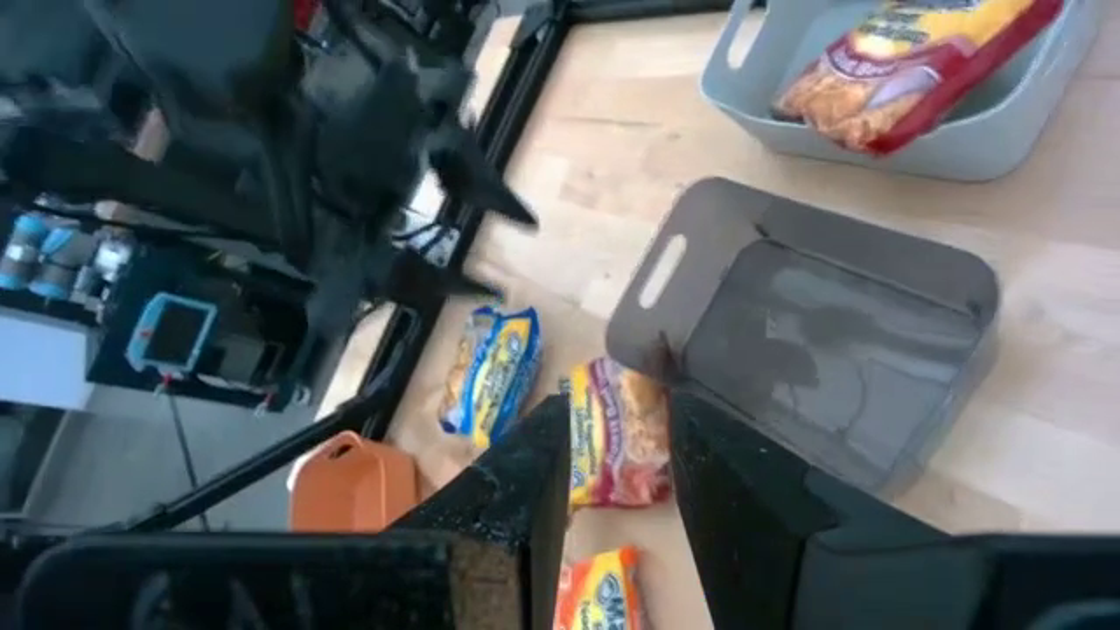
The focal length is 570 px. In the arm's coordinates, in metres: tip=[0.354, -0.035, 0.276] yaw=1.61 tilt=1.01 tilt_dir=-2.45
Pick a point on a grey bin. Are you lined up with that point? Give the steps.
Grey bin: at (973, 149)
Going straight down, the gripper lands at: (951, 496)
Gap right in the image ≈ 0.057 m
Gap up in the image ≈ 0.171 m
Image right, in the arm's axes = (cos(yaw), sin(yaw)) = (cos(1.61), sin(1.61)) = (-0.039, 0.999)
Image up, in the arm's axes = (-sin(yaw), cos(yaw)) = (-0.999, -0.039)
Move = gap right × image right + gap up × image up = 0.057 × (-0.039, 0.999) + 0.171 × (-0.999, -0.039) = (-0.173, 0.050) m
Target = tip + move = (0.354, -0.035) + (-0.173, 0.050) = (0.181, 0.015) m
Distance to move = √((-0.173)² + 0.050²) = 0.180 m
Lined up (within 0.02 m)? 0.180 ≥ 0.02, so no
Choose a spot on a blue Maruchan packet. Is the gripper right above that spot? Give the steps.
Blue Maruchan packet: at (492, 377)
Going straight down, the gripper lands at: (951, 496)
Gap right in the image ≈ -0.336 m
Gap up in the image ≈ 0.123 m
Image right, in the arm's axes = (cos(yaw), sin(yaw)) = (cos(1.61), sin(1.61)) = (-0.039, 0.999)
Image up, in the arm's axes = (-sin(yaw), cos(yaw)) = (-0.999, -0.039)
Move = gap right × image right + gap up × image up = -0.336 × (-0.039, 0.999) + 0.123 × (-0.999, -0.039) = (-0.110, -0.340) m
Target = tip + move = (0.354, -0.035) + (-0.110, -0.340) = (0.244, -0.375) m
Distance to move = √((-0.110)² + (-0.340)²) = 0.357 m
Lined up (within 0.02 m)? 0.357 ≥ 0.02, so no
